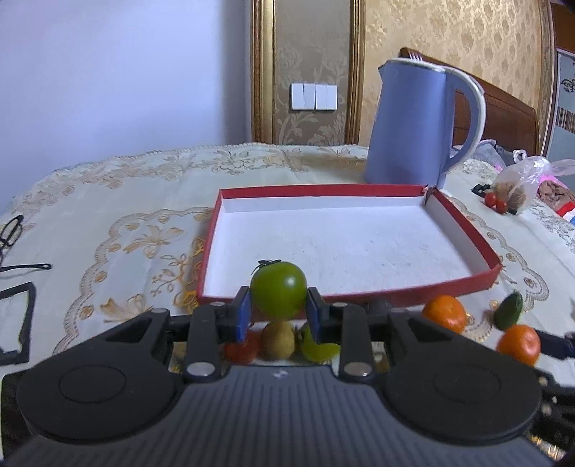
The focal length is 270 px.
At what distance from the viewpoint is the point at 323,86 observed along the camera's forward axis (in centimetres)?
82.4

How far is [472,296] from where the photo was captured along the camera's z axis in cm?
23.0

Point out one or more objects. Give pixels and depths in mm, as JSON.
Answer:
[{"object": "green tomato", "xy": [279, 290], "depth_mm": 140}, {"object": "red tray", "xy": [464, 219], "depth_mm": 300}]

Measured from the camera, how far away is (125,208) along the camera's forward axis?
37.4cm

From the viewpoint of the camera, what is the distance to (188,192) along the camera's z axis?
0.41m

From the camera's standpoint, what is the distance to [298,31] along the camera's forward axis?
70.4cm

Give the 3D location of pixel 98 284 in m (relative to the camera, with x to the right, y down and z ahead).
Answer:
(-0.196, 0.062, 0.238)

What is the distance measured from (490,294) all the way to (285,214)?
0.28 m

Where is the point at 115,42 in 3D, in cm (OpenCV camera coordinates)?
(-54.2, -61.1, 60.1)

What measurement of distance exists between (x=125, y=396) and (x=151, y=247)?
0.910ft

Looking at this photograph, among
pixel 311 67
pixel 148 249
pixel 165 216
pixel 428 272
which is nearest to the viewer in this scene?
pixel 428 272

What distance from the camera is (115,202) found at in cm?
39.2

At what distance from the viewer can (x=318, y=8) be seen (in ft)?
2.20

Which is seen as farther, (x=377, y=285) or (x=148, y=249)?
(x=148, y=249)

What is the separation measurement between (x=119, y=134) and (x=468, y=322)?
1.02 meters

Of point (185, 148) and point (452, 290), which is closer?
point (452, 290)

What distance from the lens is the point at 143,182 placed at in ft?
1.48

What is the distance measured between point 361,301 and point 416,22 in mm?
1263
